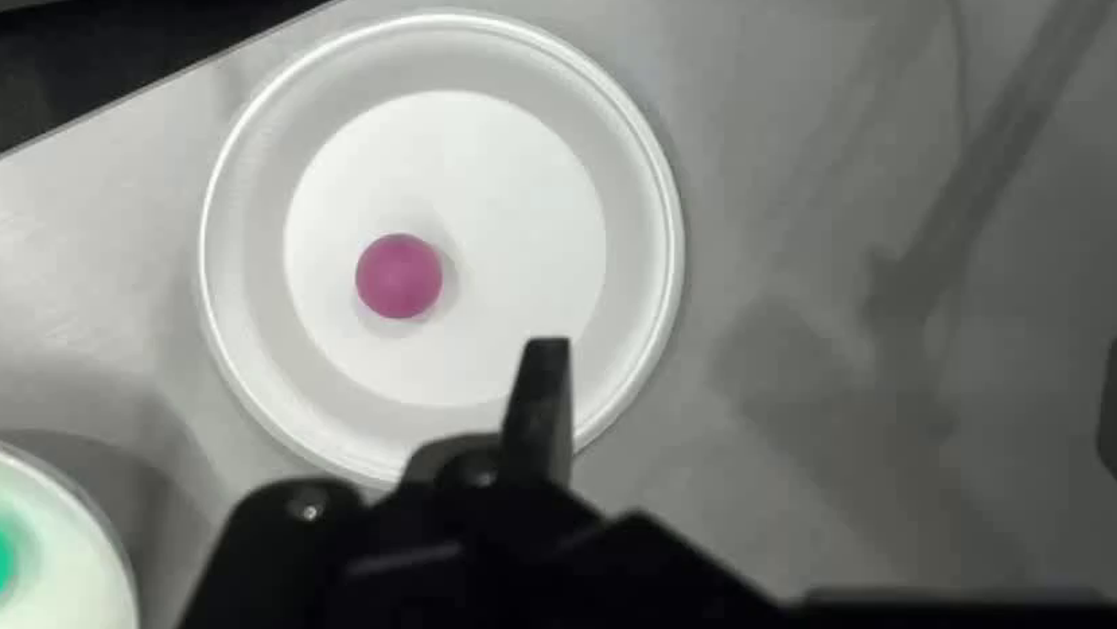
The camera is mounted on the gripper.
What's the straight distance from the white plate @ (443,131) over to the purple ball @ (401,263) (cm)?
~7 centimetres

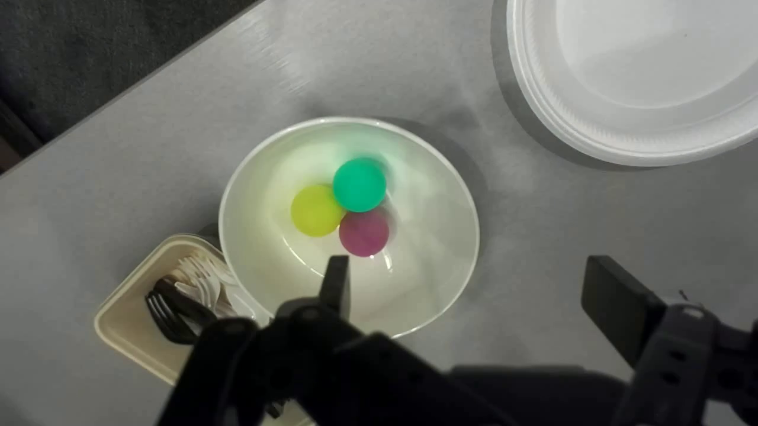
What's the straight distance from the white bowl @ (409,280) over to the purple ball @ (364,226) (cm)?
~6 centimetres

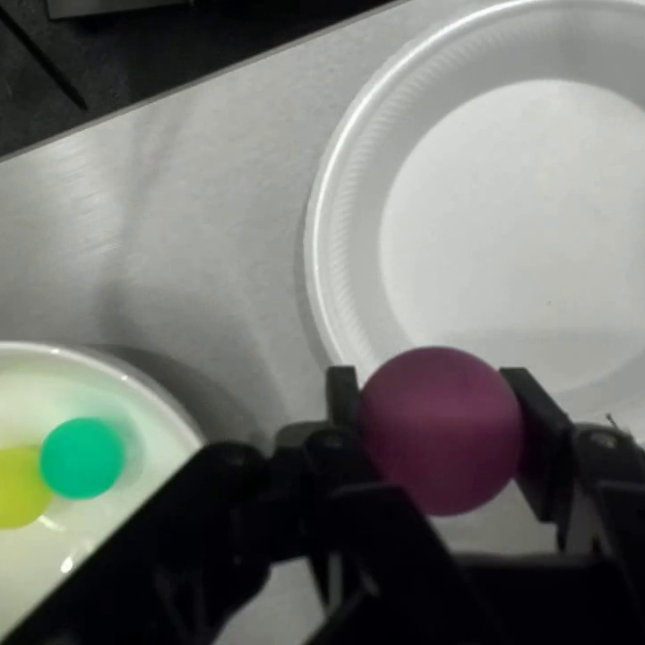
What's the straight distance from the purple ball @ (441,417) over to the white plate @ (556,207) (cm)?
~21 centimetres

